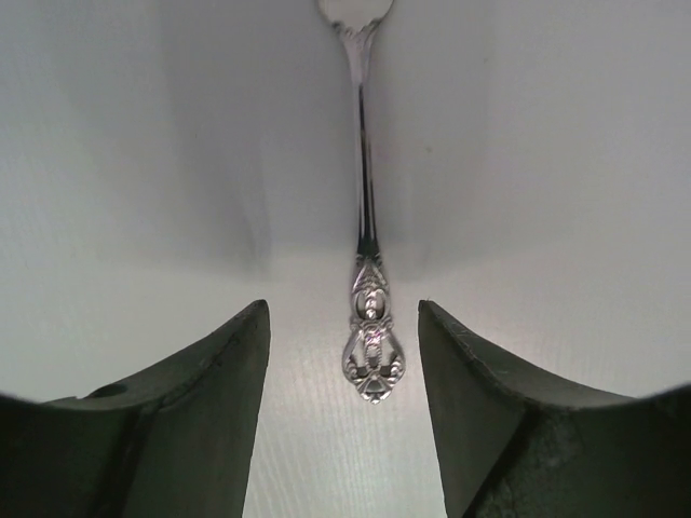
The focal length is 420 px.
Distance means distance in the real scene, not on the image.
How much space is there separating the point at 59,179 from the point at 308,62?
9.7 cm

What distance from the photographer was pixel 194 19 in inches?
5.16

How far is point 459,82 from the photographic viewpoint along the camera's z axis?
13.7cm

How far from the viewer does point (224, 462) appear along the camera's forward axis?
0.318 ft

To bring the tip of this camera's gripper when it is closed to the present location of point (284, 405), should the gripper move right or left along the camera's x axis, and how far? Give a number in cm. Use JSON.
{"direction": "left", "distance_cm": 2.5}

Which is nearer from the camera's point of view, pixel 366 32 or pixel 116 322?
pixel 366 32

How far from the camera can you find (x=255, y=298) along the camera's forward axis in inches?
6.43

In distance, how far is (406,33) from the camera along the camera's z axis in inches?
5.21

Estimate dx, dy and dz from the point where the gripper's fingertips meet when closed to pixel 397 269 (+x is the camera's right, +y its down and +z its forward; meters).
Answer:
(0.021, -0.015, 0.010)

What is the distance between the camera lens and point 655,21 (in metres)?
0.131

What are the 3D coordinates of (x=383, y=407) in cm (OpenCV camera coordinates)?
(1.5, 6.4, 18.1)

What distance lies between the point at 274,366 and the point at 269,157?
0.085 metres

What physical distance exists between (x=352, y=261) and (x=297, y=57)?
0.072m

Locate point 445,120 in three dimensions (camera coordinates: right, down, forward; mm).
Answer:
(32, -47, 141)

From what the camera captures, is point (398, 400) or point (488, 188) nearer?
point (488, 188)

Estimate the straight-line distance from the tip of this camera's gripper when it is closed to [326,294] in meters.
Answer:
0.016

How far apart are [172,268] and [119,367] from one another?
53 millimetres

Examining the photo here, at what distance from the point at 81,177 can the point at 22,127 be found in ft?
0.078

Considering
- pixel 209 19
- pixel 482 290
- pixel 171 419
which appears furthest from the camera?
pixel 482 290

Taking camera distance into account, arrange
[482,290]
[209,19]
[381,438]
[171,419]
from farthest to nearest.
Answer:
[381,438] > [482,290] > [209,19] > [171,419]

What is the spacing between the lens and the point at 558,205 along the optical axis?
0.494 feet

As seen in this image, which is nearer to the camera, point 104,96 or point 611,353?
point 104,96

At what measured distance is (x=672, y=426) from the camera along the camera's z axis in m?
0.039

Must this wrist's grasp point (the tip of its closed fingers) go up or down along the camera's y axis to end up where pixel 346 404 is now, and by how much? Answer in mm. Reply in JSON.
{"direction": "down", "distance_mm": 43}

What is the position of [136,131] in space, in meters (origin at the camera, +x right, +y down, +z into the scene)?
(-0.072, -0.044, 0.142)

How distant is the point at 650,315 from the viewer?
16.5 centimetres
